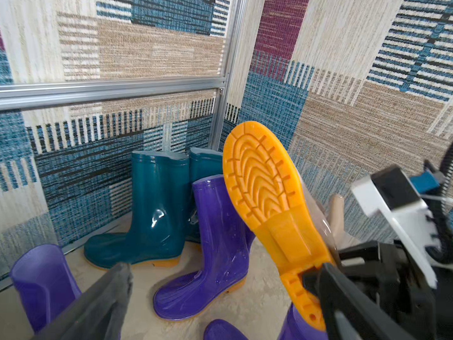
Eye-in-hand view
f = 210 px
Suppose a sound pulse were emitted from the camera. Which would it hit later, the tall purple boot at column 182, row 297 or the slim purple boot at column 299, row 335?
The tall purple boot.
Scanning the photo from the right edge inward, does the tall purple boot at column 182, row 297 show up earlier than the slim purple boot at column 299, row 335?
No.
To close up the packing gap between the gripper and the slim purple boot at column 299, row 335, which direction should the slim purple boot at column 299, row 335 be pushed, as seen from the camera, right or left?
Left.
